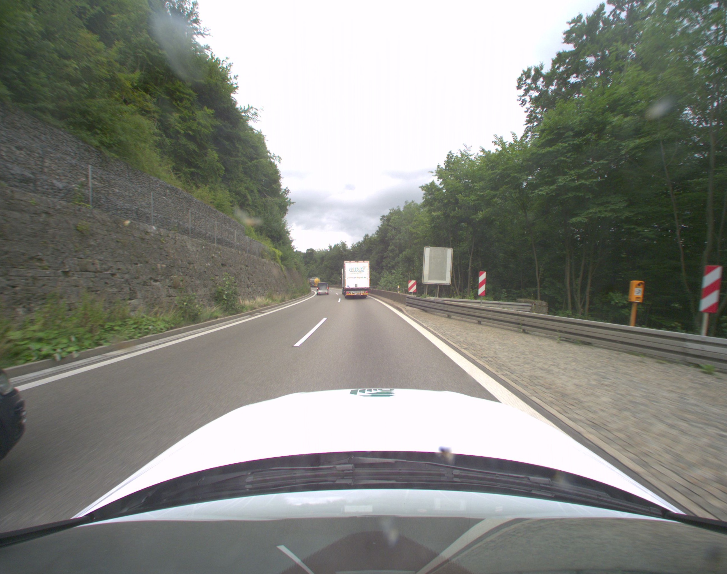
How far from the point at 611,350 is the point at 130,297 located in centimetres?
1405

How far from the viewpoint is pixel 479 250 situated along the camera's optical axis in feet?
88.3

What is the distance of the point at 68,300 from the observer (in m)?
6.41

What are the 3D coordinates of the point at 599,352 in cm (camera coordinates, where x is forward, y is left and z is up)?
(684, -580, -166)

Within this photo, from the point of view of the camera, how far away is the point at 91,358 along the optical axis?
6.04m

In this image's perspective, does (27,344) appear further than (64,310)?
No

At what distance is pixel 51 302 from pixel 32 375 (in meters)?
1.90

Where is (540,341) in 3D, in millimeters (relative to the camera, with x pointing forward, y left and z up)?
(8047, -5099, -1638)

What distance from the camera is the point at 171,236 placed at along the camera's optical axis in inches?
457

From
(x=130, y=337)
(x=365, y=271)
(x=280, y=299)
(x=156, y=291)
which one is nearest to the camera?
(x=130, y=337)

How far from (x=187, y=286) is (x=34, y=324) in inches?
226

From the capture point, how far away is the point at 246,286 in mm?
18100

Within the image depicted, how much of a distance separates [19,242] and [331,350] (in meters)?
7.49

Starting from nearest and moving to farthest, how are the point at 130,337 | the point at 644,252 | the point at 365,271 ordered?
the point at 130,337 → the point at 644,252 → the point at 365,271

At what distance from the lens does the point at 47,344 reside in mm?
5558

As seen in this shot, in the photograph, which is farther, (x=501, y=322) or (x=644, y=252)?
(x=644, y=252)

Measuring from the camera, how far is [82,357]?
5981 millimetres

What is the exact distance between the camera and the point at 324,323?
36.4 feet

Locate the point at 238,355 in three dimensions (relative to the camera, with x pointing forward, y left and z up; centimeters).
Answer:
(617, 294, -156)

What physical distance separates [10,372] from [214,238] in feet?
41.6

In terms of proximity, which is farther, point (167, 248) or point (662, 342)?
point (167, 248)

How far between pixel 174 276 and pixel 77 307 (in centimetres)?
419

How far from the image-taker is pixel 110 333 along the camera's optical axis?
7.26 metres
